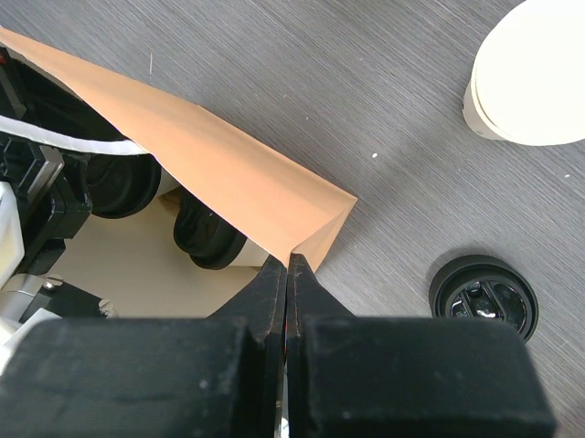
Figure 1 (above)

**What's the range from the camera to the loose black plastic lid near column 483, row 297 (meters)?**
0.31 m

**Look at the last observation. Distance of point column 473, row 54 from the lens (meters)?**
0.33 m

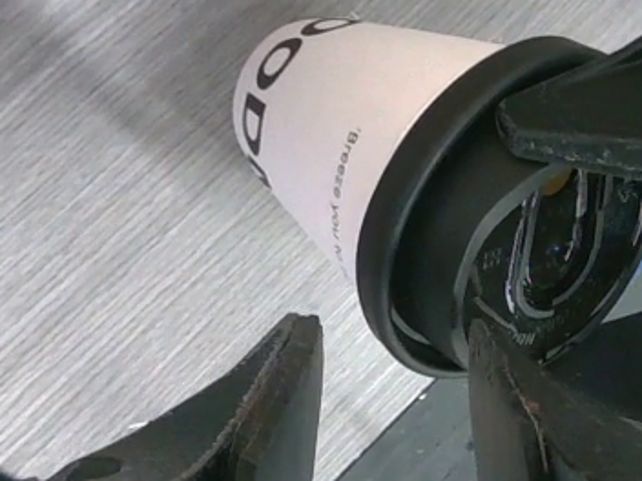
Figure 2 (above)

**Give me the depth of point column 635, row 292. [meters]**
0.41 m

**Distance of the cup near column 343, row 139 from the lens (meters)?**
0.16 m

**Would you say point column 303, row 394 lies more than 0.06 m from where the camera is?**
yes

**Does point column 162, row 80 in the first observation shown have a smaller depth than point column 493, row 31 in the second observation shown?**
no

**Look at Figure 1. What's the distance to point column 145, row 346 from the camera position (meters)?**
0.03 m

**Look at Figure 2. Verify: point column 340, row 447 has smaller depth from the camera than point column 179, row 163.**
no

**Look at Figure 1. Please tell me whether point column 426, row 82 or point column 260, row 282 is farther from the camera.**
point column 426, row 82

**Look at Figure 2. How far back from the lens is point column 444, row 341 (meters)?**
0.15 m

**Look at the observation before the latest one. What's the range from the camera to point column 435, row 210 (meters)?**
0.36 m

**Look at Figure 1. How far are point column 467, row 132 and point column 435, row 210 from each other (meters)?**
0.08 m

